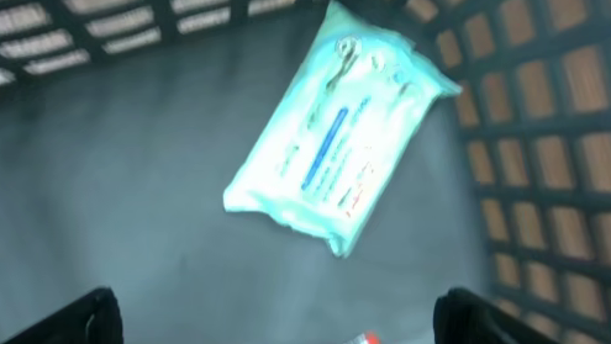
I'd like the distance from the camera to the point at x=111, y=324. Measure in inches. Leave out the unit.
3.5
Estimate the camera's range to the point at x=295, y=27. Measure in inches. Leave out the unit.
8.8
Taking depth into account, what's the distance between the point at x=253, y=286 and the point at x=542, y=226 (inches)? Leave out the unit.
6.2
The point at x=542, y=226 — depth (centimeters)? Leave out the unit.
21.3
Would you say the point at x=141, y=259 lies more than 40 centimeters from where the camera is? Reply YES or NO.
NO.
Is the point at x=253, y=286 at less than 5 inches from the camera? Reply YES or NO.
NO.
